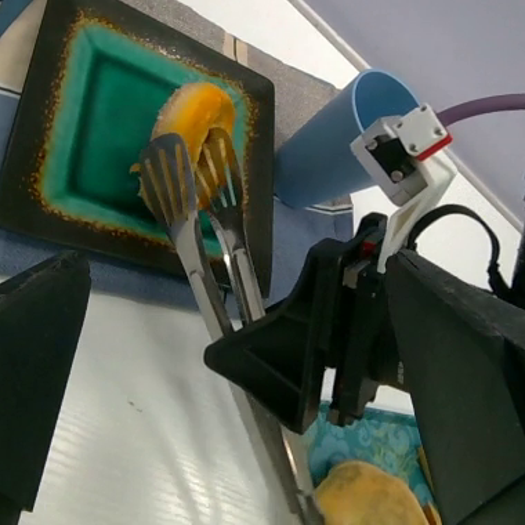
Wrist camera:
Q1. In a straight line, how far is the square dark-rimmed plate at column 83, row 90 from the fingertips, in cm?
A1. 27.3 cm

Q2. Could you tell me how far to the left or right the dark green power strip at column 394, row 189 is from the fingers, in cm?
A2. There isn't a dark green power strip in this view.

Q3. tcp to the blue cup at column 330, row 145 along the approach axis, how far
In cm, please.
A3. 21.1 cm

